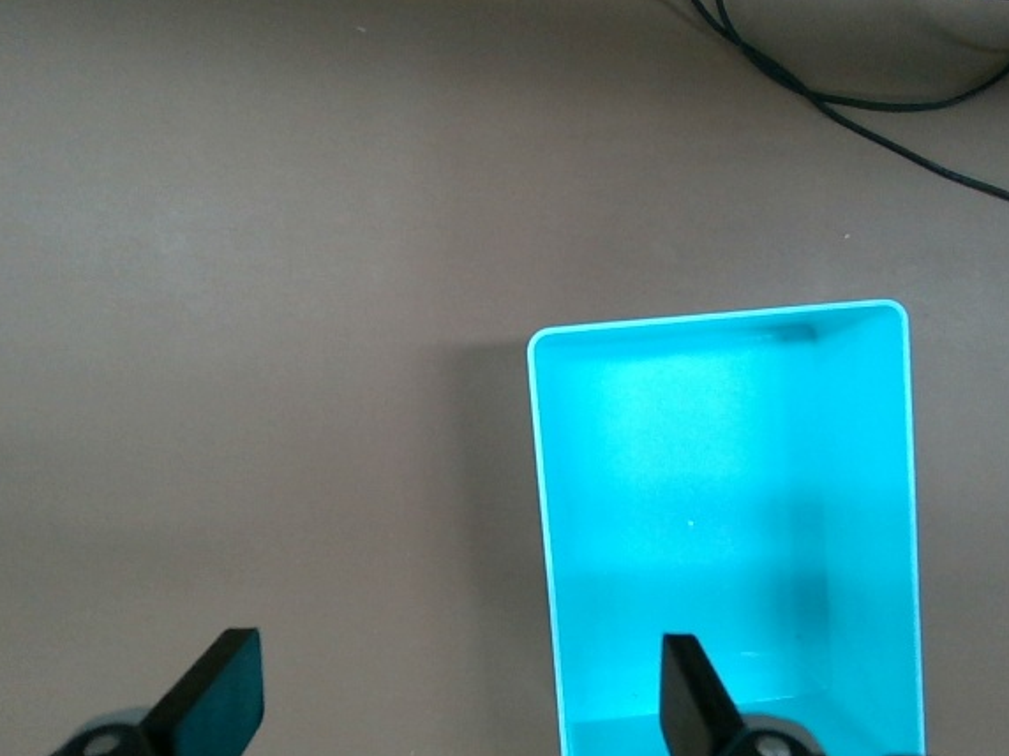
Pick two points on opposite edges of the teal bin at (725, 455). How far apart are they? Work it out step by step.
Real span ≈ 25.2 cm
Edges: (548, 575), (914, 544)
Apparent span = √((914 - 548)² + (575 - 544)²) = 367 px
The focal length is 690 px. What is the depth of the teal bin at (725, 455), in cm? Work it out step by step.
Depth = focal length × real span / apparent span = 690 × 25.2 / 367 = 47.4 cm
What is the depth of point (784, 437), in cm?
52.6
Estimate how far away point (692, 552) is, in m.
0.528
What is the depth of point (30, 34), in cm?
48.1
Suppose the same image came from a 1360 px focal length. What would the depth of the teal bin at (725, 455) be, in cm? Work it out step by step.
Depth = focal length × real span / apparent span = 1360 × 25.2 / 367 = 93.4 cm
